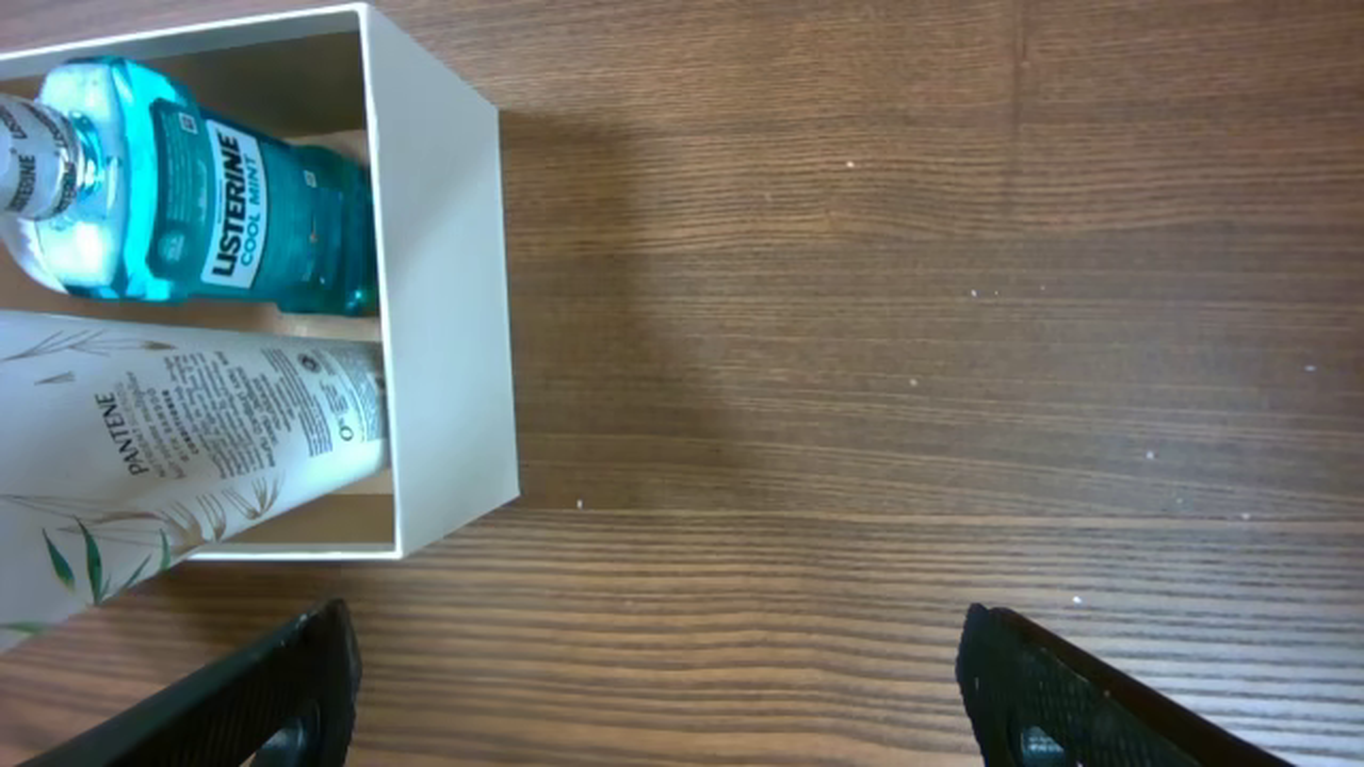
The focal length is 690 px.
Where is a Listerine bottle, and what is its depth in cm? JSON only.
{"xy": [167, 209], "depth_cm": 21.8}
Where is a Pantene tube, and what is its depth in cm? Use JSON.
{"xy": [182, 427], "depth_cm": 17.7}
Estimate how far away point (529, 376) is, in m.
0.328
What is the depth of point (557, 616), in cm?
33.2
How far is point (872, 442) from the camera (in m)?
0.303
